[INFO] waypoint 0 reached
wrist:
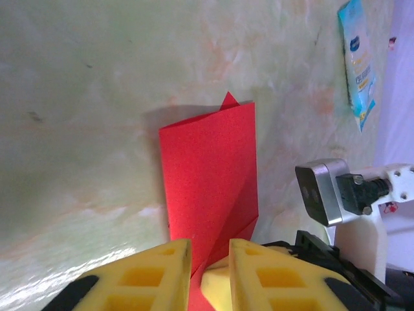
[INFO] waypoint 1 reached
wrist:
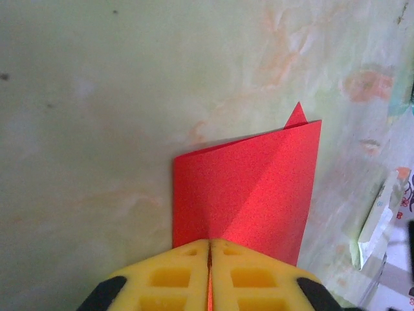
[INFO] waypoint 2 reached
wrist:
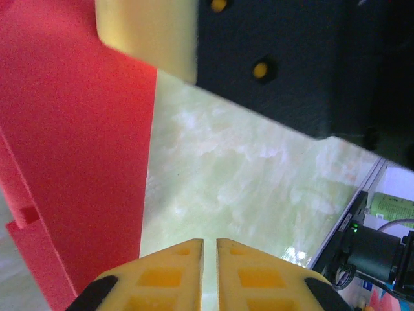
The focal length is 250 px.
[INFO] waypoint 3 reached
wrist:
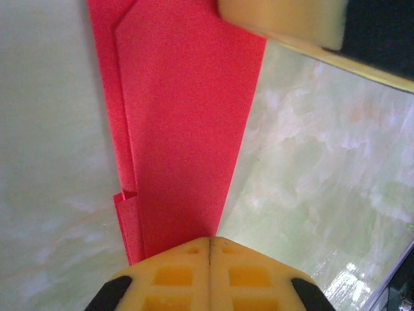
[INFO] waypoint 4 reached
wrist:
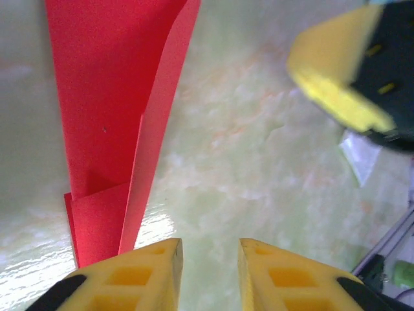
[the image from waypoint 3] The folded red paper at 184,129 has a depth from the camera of 7.7 centimetres.
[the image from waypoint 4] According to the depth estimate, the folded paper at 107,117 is 12.5 centimetres from the camera.
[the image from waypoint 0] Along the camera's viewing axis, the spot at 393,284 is 15.8 centimetres out.
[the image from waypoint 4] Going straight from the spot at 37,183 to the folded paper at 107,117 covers 4.3 centimetres.
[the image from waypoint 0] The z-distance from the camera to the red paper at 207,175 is 16.8 centimetres.
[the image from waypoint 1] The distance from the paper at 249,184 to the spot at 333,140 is 8.4 centimetres.
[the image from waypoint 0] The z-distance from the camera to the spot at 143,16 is 12.3 centimetres.
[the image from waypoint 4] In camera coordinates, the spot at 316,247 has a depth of 27.8 centimetres.
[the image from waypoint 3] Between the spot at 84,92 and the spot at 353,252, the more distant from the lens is the spot at 353,252.
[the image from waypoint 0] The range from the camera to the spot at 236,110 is 18.2 centimetres.
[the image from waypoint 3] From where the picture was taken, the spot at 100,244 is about 7.1 centimetres away.
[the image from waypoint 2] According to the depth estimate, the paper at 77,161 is 7.7 centimetres from the camera.
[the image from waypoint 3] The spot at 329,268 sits 16.5 centimetres from the camera.
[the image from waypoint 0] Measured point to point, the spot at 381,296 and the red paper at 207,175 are 11.6 centimetres apart.
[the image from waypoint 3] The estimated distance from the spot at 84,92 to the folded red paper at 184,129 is 2.9 centimetres.
